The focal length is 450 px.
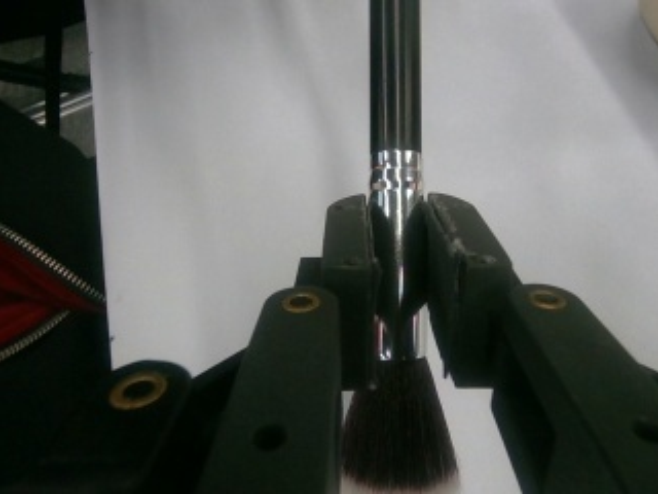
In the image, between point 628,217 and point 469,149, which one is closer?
point 628,217

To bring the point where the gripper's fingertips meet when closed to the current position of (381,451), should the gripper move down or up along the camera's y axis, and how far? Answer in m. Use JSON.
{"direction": "down", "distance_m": 0.031}

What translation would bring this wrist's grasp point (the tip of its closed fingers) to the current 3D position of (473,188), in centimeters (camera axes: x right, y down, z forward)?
(5.0, -3.4, 9.3)

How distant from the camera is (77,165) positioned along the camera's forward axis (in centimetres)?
30.4

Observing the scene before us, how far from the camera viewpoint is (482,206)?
19.9cm

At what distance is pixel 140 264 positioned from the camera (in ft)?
0.773

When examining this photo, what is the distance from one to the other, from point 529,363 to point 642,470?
21 mm

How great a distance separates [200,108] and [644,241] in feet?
0.780

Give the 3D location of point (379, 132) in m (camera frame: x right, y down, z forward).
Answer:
(0.011, -0.024, 0.092)

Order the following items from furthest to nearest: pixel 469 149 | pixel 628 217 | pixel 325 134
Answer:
pixel 325 134 > pixel 469 149 > pixel 628 217

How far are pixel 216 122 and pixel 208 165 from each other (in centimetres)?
2.8

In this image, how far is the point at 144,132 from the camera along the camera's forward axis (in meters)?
0.269

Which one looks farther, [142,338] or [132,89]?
[132,89]

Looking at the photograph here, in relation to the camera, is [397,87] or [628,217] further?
[628,217]

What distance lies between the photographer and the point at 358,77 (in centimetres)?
24.5

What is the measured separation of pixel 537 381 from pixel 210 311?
178mm

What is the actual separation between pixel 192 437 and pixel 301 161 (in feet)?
0.617

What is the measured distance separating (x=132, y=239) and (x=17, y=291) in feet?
0.186

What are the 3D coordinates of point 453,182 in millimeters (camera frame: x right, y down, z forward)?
(59, -31, 208)

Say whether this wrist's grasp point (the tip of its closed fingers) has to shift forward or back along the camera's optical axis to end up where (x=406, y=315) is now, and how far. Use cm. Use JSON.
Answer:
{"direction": "back", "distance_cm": 2.4}

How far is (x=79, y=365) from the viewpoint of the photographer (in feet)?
0.738

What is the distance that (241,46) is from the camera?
276 mm

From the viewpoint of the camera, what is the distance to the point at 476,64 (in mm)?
229

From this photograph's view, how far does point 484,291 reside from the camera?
0.071m

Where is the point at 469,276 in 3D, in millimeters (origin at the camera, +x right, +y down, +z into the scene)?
(23, 5, 70)

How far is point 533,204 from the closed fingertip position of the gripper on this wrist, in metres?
0.113

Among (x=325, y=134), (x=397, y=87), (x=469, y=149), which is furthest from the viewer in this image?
(x=325, y=134)
